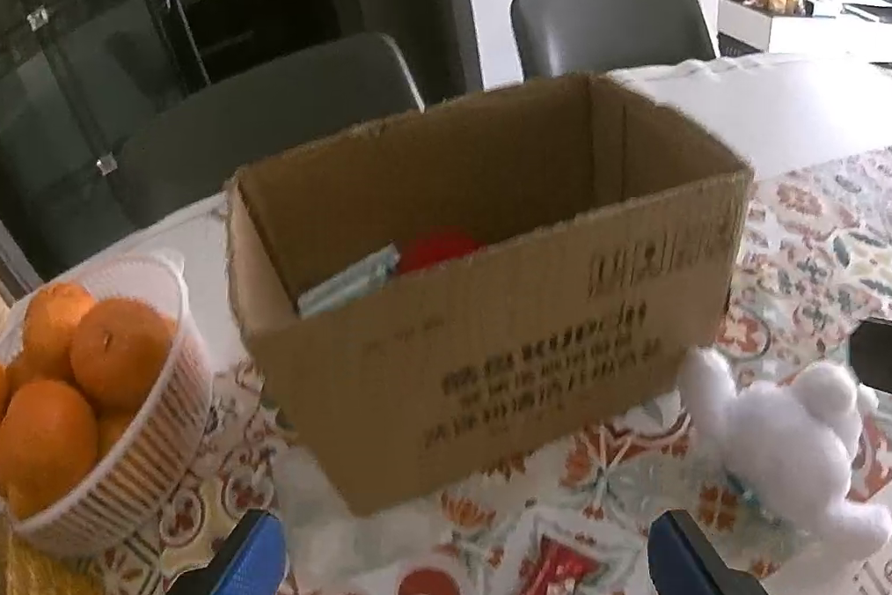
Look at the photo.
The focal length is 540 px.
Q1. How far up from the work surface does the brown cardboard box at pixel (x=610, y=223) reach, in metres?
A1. 0.154 m

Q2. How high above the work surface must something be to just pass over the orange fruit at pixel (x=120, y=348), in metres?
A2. 0.117 m

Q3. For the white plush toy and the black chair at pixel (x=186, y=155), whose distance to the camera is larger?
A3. The black chair

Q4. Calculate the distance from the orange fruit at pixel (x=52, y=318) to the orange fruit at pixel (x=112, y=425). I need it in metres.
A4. 0.091 m

